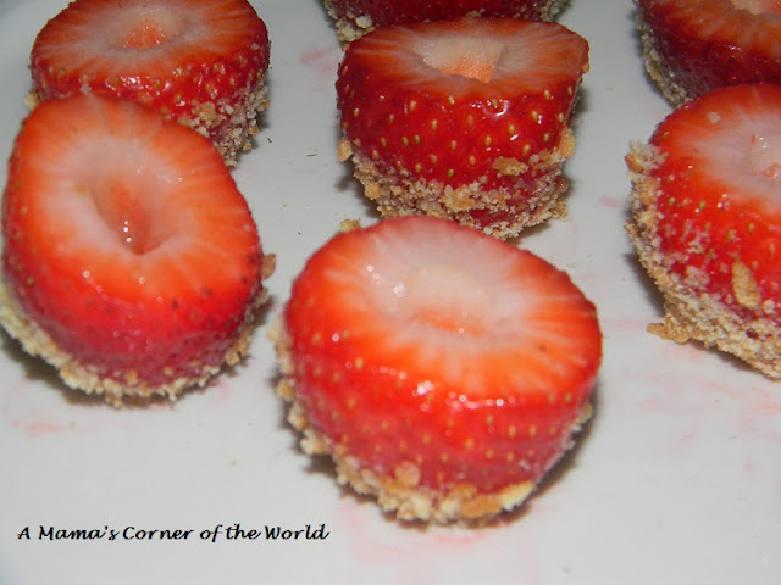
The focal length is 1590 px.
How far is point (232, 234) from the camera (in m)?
0.186
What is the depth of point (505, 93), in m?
0.203
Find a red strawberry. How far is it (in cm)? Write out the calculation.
Pixel: (436, 367)
Opposite edges: (289, 299), (575, 430)
Size in the image = √((575 - 289)² + (430 - 299)²) = 315 px
True size ≈ 3.5 cm
Distance from the camera = focal length × true size / size in the image = 1590 × 3.5 / 315 = 17.7 cm
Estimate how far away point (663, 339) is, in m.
0.208
